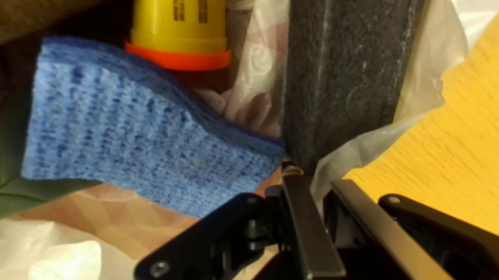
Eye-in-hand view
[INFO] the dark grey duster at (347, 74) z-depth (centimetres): 12.2
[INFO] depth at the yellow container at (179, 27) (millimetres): 120
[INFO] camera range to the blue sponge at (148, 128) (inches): 4.7
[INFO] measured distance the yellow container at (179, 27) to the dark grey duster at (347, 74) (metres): 0.073
